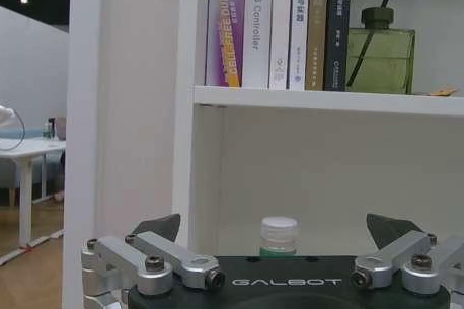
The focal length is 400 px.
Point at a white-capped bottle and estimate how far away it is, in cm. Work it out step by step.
Pixel: (278, 236)
Edge pixels: (260, 236), (296, 236)
Size in pixels = 296 − 260 = 36 px
True size ≈ 3.8 cm
Distance = focal length × true size / size in pixels = 400 × 3.8 / 36 = 42.2 cm
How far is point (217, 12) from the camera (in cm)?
45.7
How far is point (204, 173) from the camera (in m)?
0.485
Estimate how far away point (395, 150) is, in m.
0.632
